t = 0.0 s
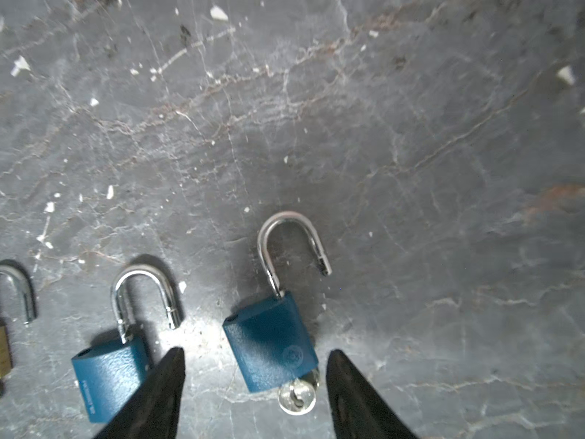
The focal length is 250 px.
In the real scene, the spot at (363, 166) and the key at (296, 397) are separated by 11 cm, point to point.
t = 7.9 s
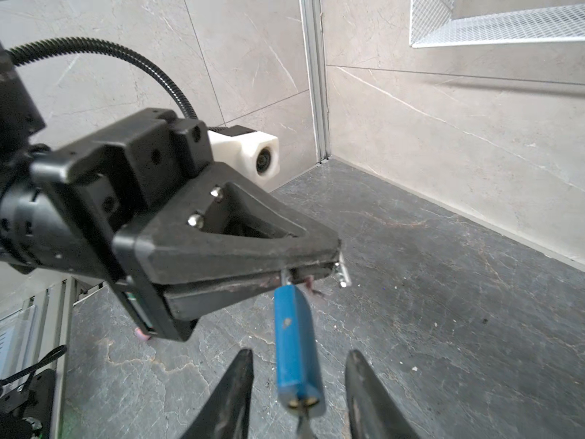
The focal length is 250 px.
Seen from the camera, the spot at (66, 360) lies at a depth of 42 cm.
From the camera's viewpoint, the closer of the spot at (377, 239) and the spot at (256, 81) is the spot at (377, 239).
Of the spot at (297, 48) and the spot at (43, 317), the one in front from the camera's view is the spot at (43, 317).
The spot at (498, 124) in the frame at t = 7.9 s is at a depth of 39 cm.
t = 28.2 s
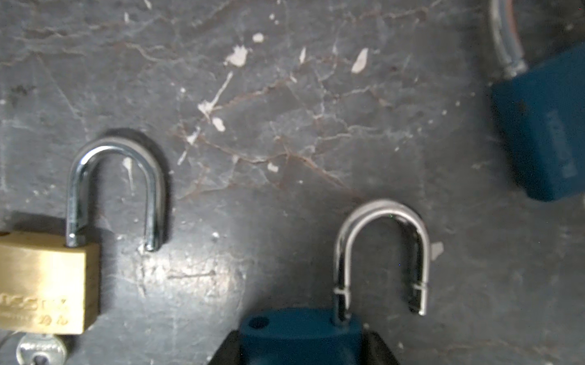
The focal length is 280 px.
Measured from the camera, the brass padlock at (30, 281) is 9 cm away.
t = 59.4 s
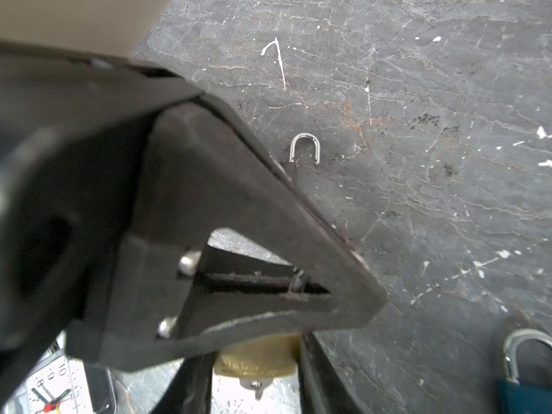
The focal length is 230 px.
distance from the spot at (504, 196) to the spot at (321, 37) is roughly 21 cm
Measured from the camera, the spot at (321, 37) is 25 cm away.
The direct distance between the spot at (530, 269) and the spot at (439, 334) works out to 7 cm.
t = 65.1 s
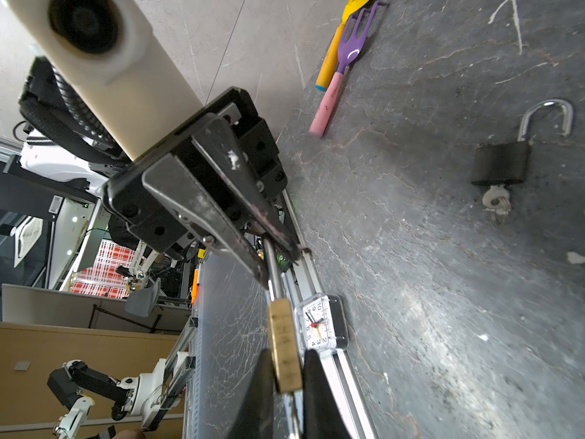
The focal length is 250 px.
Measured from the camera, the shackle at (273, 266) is 10 cm away.
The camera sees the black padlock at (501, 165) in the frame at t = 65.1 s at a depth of 19 cm.
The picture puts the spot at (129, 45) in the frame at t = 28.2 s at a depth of 9 cm.
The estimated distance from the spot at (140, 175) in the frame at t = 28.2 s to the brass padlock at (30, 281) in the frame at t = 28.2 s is 4 cm.
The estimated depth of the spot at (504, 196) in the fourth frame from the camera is 18 cm.
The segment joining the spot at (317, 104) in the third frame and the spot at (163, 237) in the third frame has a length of 6 cm.
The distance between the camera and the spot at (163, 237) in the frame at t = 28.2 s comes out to 9 cm.
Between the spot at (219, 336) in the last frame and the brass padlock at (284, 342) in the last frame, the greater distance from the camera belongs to the spot at (219, 336) in the last frame.
